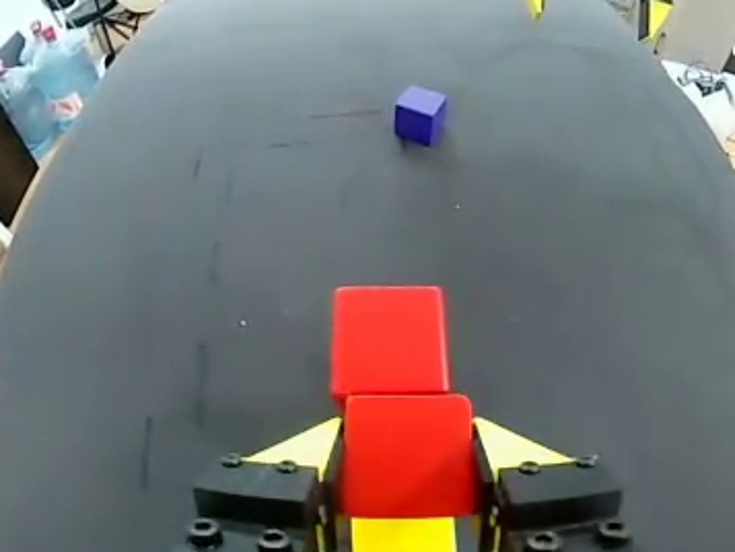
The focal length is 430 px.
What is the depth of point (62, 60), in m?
1.238
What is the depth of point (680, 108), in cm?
39.3
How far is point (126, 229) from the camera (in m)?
0.272
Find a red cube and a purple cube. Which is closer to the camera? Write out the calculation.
Red cube: pixel (390, 328), depth ≈ 11.5 cm
Purple cube: pixel (421, 108), depth ≈ 30.3 cm
Comparison: 11.5 < 30.3
Answer: red cube
